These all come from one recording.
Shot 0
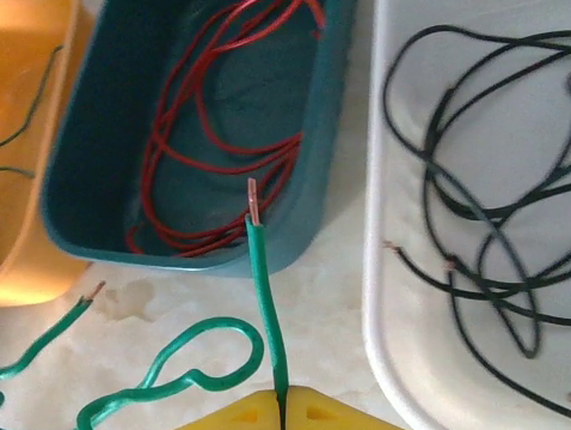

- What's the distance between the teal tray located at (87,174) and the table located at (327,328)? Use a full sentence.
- The segment joining the teal tray located at (87,174) and the table located at (327,328) has a length of 0.169 metres.
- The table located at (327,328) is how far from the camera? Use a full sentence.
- The z-distance from the camera to the table located at (327,328) is 0.243 metres.
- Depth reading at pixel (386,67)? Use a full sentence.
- Measured from the camera, pixel (386,67) is 0.211 metres away.
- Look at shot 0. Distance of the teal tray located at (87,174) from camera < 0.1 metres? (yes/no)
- no
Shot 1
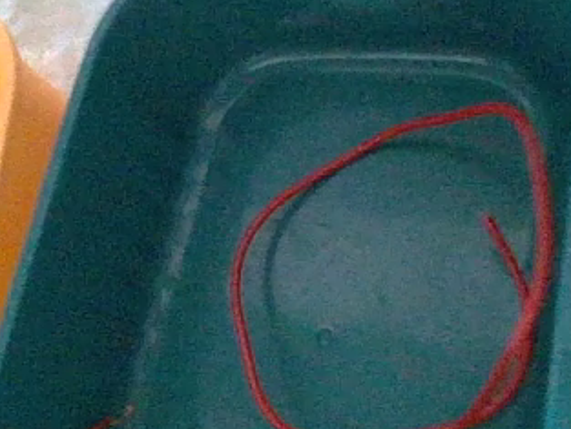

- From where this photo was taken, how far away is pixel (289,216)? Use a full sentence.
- The camera sees pixel (289,216) at a depth of 0.268 metres.
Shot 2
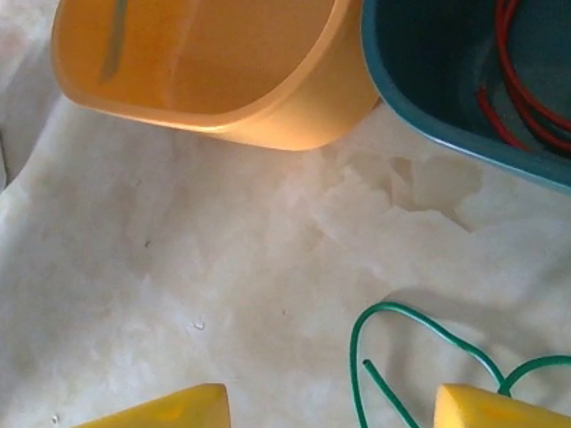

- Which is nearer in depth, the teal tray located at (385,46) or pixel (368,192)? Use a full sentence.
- In the comparison between the teal tray located at (385,46) and pixel (368,192), the closer to the camera is the teal tray located at (385,46).
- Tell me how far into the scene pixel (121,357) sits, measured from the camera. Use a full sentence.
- The camera sees pixel (121,357) at a depth of 0.288 metres.
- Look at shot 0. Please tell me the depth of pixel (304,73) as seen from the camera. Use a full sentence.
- Measured from the camera, pixel (304,73) is 0.305 metres away.
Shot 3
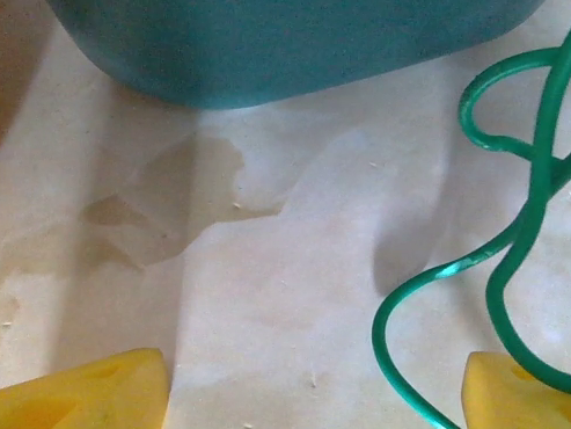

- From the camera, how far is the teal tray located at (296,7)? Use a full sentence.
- The depth of the teal tray located at (296,7) is 0.078 metres.
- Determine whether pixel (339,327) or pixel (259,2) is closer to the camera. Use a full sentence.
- Comparing how far pixel (339,327) and pixel (259,2) are from the camera, the nearer is pixel (259,2).
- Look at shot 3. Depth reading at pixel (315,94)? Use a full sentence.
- From the lens, pixel (315,94) is about 0.125 metres away.
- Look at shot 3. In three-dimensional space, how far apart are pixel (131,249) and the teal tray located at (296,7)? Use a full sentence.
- The teal tray located at (296,7) lies at a distance from pixel (131,249) of about 0.065 metres.
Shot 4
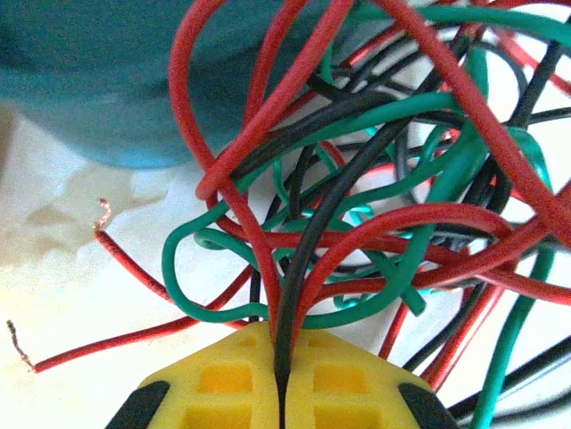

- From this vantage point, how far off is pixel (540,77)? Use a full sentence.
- The distance between the lens and pixel (540,77) is 0.075 metres.
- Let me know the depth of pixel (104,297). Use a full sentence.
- Pixel (104,297) is at a depth of 0.115 metres.
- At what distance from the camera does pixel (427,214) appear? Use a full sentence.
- From the viewpoint of this photo, pixel (427,214) is 0.056 metres away.
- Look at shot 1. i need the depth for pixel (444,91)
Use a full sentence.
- Seen from the camera, pixel (444,91) lies at a depth of 0.259 metres.
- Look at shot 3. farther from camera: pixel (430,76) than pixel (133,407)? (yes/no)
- yes
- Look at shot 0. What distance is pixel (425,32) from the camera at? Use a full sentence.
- The scene depth at pixel (425,32) is 0.230 metres.
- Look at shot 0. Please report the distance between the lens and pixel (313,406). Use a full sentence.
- The camera is separated from pixel (313,406) by 0.081 metres.
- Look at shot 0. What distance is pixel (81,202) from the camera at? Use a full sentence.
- Looking through the camera, pixel (81,202) is about 0.277 metres away.
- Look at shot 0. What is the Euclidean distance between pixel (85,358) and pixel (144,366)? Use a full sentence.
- As the crow flies, pixel (85,358) to pixel (144,366) is 0.047 metres.
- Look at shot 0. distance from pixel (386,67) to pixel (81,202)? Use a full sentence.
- distance from pixel (386,67) to pixel (81,202) is roughly 0.187 metres
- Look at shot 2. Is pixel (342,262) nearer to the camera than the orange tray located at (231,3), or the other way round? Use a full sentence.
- Comparing the orange tray located at (231,3) with pixel (342,262), the nearer to the camera is pixel (342,262).
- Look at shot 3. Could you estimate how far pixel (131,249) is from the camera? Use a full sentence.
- Relative to the camera, pixel (131,249) sits at a depth of 0.108 metres.
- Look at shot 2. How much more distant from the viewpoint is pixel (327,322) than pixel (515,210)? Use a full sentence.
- Relative to the camera, pixel (327,322) is deeper than pixel (515,210) by 0.032 metres.
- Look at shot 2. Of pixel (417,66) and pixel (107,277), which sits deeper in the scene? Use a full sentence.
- Measured from the camera, the farther of pixel (417,66) and pixel (107,277) is pixel (107,277).
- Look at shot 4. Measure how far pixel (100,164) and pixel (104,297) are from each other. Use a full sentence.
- Pixel (100,164) and pixel (104,297) sit about 0.047 metres from each other.
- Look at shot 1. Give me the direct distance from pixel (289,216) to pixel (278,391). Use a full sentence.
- The straight-line distance between pixel (289,216) and pixel (278,391) is 0.064 metres.
